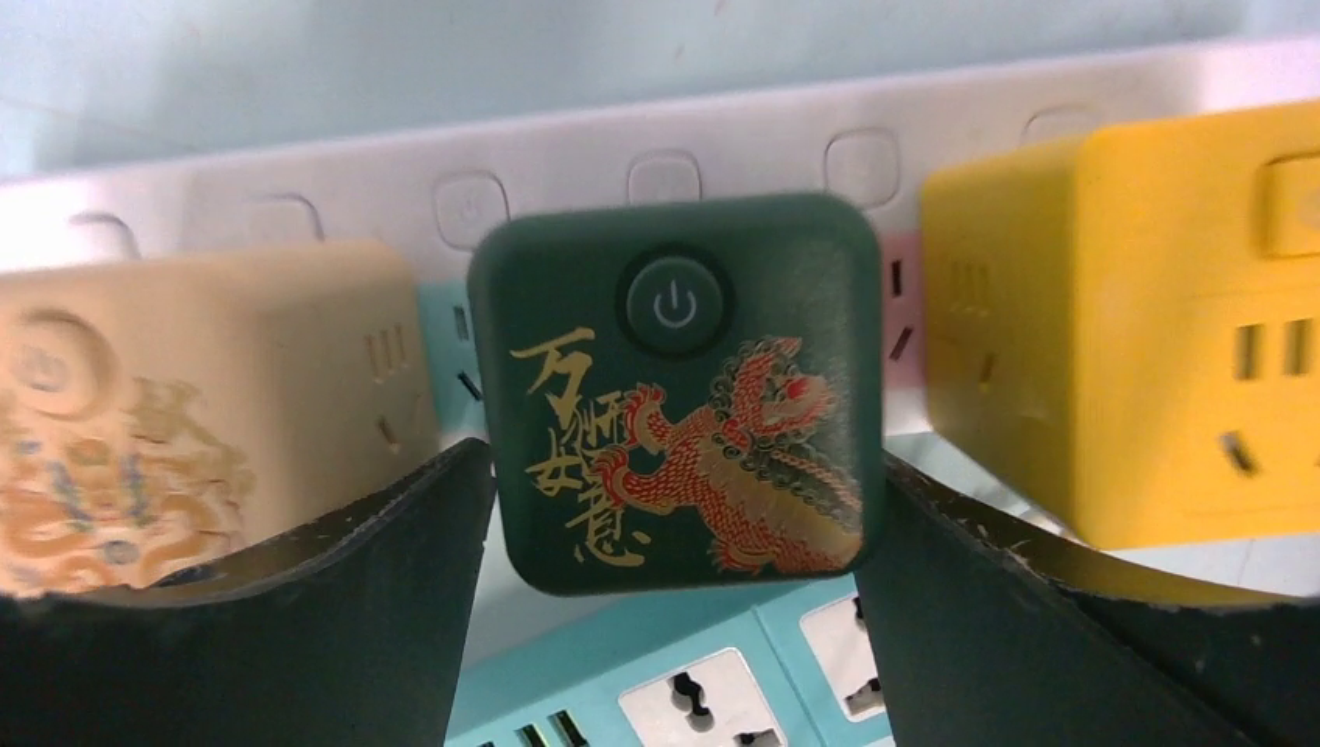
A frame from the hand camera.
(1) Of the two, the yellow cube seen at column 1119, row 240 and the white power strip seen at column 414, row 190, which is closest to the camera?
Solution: yellow cube
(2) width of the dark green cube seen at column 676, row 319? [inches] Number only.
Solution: 2.1
